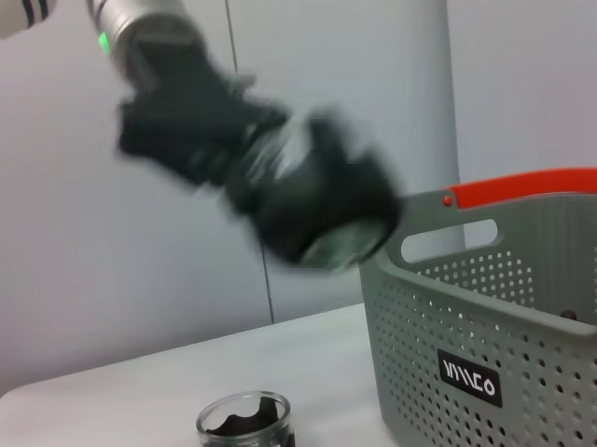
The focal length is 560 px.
Which object lies further away from the lens, the spot at pixel (89, 25) or the spot at pixel (395, 68)?

The spot at pixel (395, 68).

Please report the distance between the lens and the spot at pixel (277, 375).

25.6 inches.

From the camera's point of view, is the spot at pixel (87, 83) or the spot at pixel (578, 248) farther away?

The spot at pixel (87, 83).

Which is farther away in this picture, the spot at pixel (52, 274) or the spot at pixel (527, 322)?

The spot at pixel (52, 274).

Please give distance of the spot at pixel (578, 248) from the spot at pixel (527, 322).

12.1 inches.

The spot at pixel (87, 83) to the spot at pixel (277, 375), how far?

17.9 inches.

